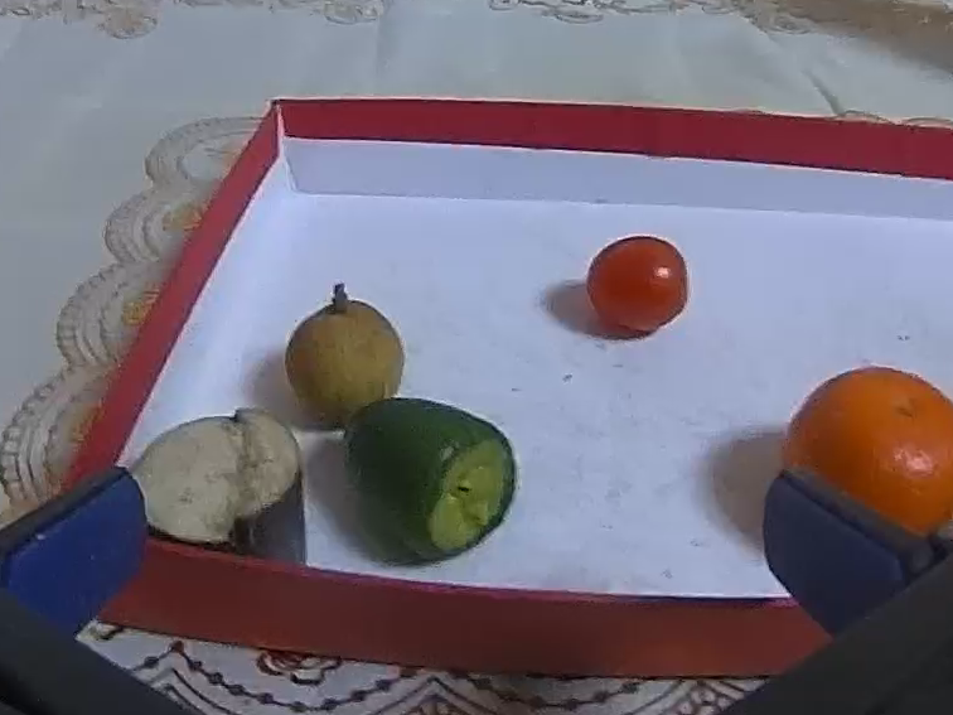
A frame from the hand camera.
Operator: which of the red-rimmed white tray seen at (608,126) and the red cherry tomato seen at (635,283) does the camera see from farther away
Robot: The red-rimmed white tray
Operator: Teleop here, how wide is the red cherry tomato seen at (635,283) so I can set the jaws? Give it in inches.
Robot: 1.1 in
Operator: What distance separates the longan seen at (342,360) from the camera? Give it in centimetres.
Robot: 21.1 cm
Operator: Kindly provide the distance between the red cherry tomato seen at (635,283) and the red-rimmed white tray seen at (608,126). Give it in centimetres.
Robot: 7.4 cm
